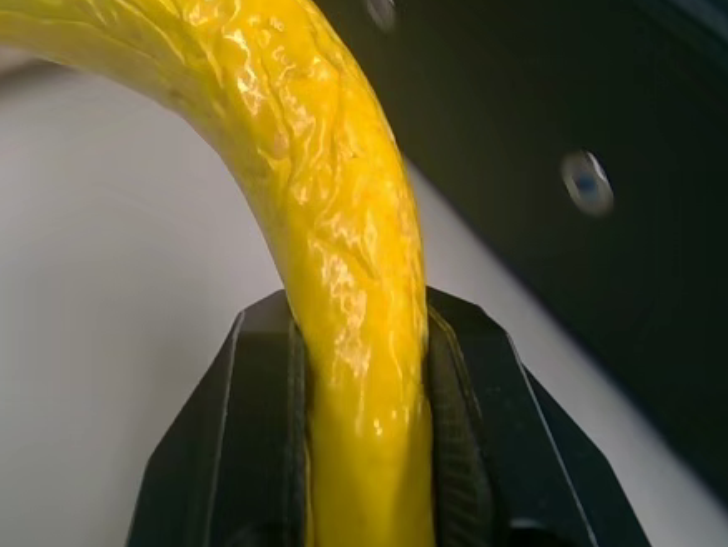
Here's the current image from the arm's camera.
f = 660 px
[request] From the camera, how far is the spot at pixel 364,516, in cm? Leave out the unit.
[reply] 6.7
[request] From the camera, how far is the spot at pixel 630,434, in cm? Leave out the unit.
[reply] 19.4
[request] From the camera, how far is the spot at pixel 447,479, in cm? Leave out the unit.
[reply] 6.6
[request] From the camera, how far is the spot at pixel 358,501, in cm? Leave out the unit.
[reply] 6.7
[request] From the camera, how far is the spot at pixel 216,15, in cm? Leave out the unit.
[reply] 7.8
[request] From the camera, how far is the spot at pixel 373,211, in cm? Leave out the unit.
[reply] 7.6
